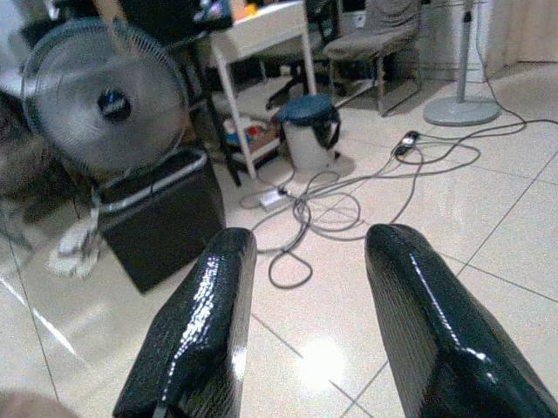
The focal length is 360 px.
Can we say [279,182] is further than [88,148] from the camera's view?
Yes

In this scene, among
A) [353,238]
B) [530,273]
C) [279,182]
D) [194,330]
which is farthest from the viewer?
[279,182]

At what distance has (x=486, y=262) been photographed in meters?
1.042

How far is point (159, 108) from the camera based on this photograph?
1.115 meters

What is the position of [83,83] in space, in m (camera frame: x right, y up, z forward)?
(-0.560, 0.354, 1.005)

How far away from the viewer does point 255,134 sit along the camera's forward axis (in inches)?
66.85

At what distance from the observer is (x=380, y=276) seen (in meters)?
0.086

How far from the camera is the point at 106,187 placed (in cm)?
121.8

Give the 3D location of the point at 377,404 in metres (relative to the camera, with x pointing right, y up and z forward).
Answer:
(0.220, -0.449, 0.810)

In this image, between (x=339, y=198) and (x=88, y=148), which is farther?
(x=339, y=198)

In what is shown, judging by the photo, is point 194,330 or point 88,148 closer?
point 194,330

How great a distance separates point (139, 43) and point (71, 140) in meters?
0.351

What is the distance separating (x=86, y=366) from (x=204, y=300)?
47.49 inches

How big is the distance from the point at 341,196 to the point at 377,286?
1.364 m

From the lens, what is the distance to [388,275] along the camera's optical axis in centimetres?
8.0

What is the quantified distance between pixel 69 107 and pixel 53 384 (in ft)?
2.582

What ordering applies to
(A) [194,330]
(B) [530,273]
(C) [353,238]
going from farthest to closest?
(C) [353,238], (B) [530,273], (A) [194,330]

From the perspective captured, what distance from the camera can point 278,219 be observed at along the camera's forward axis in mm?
1400

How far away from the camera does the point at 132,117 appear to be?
1078 millimetres

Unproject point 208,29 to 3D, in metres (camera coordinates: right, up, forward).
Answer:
(-0.269, 0.665, 1.319)

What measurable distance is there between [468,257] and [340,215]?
45.1cm

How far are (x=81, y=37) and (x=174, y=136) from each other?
0.367 m

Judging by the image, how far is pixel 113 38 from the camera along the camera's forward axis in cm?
103.5
